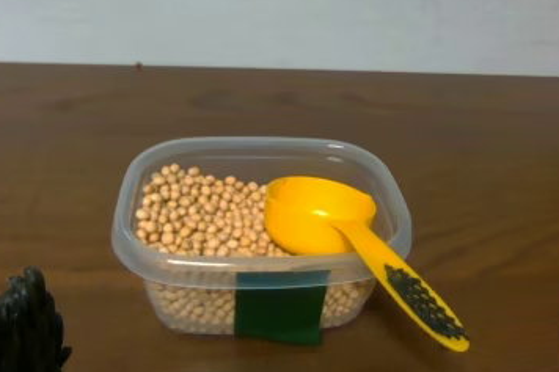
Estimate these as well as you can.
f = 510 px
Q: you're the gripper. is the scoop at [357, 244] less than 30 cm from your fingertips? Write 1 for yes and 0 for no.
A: 1
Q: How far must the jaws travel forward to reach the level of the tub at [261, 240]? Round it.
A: 17 cm or so.
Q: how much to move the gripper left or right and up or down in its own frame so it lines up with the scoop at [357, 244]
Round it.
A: You'd move 3 cm to the right and 8 cm down.
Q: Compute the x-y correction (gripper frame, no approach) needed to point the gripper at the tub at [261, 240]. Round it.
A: In the gripper's frame, pointing the fingers straight at the tub at [261, 240] calls for a shift of 2 cm to the left and 10 cm down.
